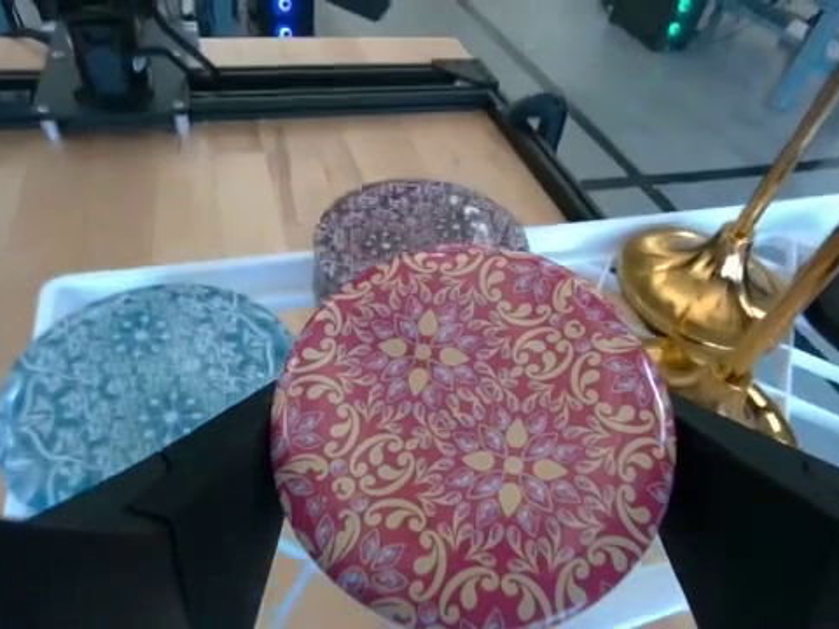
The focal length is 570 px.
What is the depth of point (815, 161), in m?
2.482
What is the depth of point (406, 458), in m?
0.083
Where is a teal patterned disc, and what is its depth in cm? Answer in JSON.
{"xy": [140, 374], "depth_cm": 11.7}
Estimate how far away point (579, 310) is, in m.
0.089
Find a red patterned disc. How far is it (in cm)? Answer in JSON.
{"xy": [474, 439], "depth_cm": 8.3}
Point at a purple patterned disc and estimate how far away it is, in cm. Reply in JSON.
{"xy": [418, 217], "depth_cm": 16.2}
